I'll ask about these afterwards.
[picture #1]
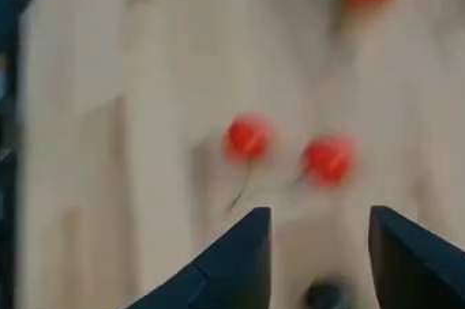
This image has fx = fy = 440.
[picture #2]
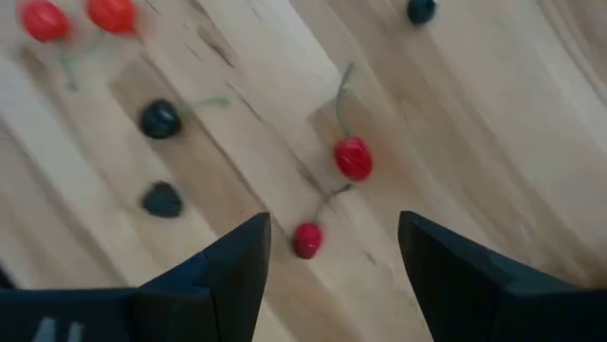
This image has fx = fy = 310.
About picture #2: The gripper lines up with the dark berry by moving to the left.
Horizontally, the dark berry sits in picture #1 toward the right.
